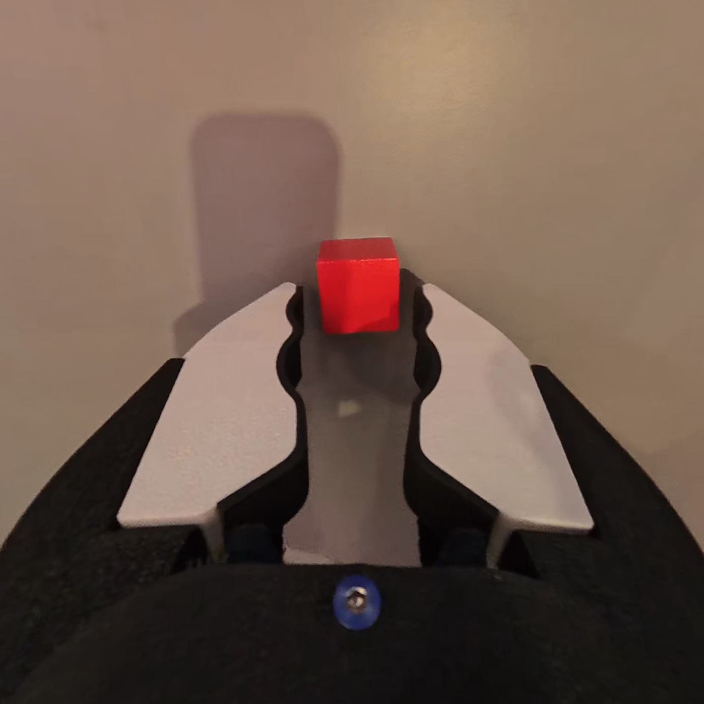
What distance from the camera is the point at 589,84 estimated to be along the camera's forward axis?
4.67 inches

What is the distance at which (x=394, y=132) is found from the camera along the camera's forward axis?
4.96 inches

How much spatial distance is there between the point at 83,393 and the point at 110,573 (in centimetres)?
14.3

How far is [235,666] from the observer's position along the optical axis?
0.05 meters

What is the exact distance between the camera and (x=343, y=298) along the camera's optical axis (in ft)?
0.43

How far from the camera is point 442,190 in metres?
0.14

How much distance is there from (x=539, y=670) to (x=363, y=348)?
0.413 ft

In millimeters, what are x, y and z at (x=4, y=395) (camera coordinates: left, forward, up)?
(144, 178, -16)

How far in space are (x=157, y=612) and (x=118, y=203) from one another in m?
0.13

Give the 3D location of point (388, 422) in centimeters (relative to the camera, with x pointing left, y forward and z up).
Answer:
(-1.7, 18.6, -2.9)

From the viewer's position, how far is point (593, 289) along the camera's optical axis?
0.504 ft

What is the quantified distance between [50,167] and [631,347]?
0.739 feet

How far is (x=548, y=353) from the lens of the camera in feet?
0.55

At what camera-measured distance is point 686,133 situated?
4.94 inches

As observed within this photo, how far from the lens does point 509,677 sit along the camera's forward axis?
47 millimetres

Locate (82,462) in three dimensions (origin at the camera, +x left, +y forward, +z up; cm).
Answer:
(4.5, 7.3, -1.8)
